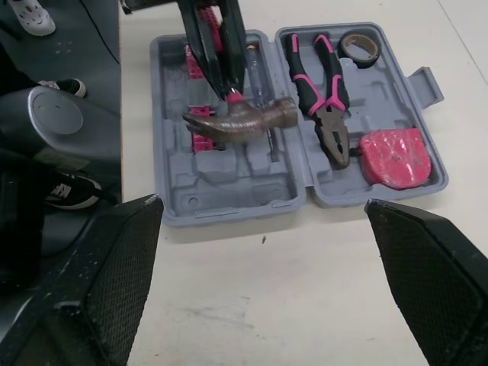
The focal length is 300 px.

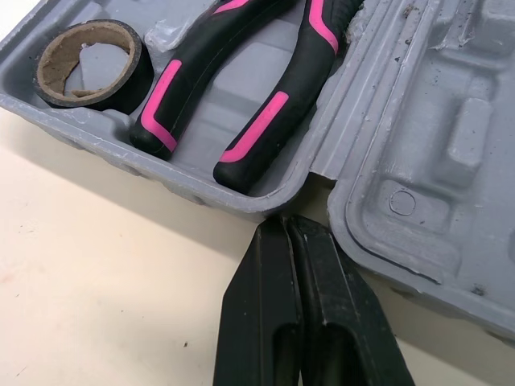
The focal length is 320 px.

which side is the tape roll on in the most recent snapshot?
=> left
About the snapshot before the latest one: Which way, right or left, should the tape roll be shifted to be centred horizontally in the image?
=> left
